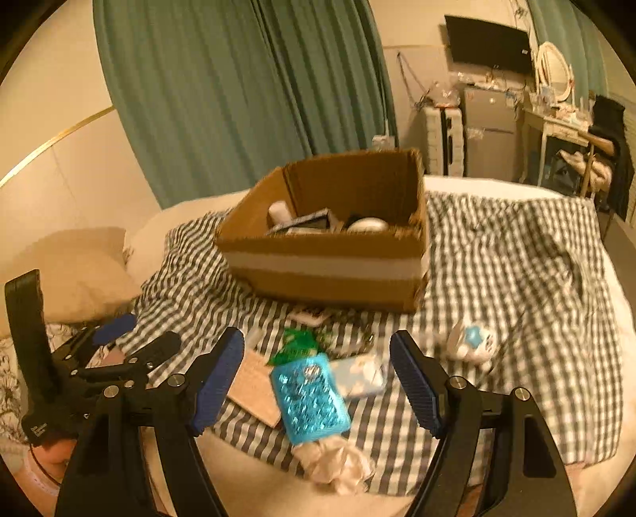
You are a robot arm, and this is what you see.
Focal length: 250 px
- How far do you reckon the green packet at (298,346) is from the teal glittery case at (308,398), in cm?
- 8 cm
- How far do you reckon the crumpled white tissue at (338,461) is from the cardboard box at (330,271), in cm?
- 21 cm
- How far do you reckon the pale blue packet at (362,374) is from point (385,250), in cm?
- 14 cm
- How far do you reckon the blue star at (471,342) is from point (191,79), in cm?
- 158 cm
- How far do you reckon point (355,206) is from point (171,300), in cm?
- 40 cm
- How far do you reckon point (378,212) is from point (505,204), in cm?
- 28 cm
